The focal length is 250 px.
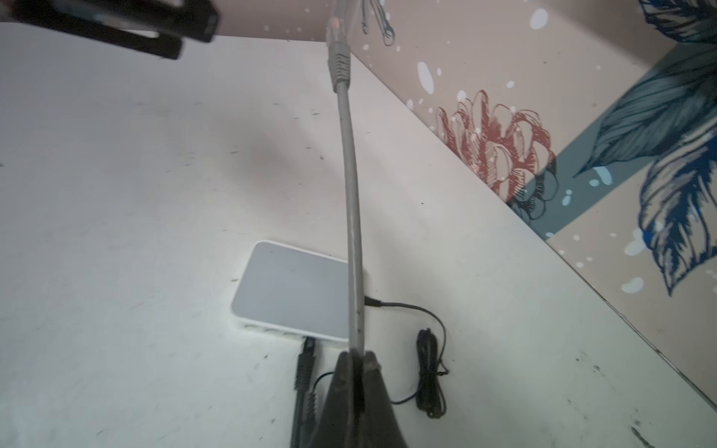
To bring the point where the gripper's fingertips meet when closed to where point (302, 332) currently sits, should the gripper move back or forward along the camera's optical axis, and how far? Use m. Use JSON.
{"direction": "forward", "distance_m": 0.102}

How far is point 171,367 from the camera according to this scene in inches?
7.03

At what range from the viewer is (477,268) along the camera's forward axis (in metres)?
0.326

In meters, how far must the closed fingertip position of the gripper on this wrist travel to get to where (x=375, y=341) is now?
0.150

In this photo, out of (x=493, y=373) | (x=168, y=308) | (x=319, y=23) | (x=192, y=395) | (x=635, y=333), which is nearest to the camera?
(x=192, y=395)

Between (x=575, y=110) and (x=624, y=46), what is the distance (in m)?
0.077

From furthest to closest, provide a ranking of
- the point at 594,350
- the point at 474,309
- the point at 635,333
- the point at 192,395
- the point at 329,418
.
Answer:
the point at 635,333, the point at 594,350, the point at 474,309, the point at 192,395, the point at 329,418

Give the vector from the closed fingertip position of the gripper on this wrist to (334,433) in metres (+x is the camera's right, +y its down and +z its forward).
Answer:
(-0.004, -0.003, -0.034)

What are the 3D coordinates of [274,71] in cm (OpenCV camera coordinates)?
(-14.6, -24.5, 44.5)

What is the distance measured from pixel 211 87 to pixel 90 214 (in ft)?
0.758

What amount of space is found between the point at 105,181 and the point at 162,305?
138 mm

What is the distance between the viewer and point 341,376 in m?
0.078

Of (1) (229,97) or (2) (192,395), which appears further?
(1) (229,97)

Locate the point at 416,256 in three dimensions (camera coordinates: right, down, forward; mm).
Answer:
(72, 42, 306)

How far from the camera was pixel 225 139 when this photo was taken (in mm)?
318

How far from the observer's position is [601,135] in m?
0.357

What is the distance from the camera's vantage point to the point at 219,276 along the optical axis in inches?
8.80

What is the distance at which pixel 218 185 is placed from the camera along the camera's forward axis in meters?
0.276

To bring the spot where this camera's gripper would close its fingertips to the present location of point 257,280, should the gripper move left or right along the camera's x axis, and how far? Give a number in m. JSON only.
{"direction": "left", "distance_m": 0.082}

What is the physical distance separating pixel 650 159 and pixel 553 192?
0.364 ft

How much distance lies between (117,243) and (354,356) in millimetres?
237

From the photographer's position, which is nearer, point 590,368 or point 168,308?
point 168,308

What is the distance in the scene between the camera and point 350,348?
9.8 centimetres

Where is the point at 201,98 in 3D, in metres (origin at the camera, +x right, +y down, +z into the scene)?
(-0.216, -0.157, 0.348)

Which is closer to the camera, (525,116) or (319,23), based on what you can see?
(525,116)

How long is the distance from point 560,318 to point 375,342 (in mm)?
258

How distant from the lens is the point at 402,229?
325 mm
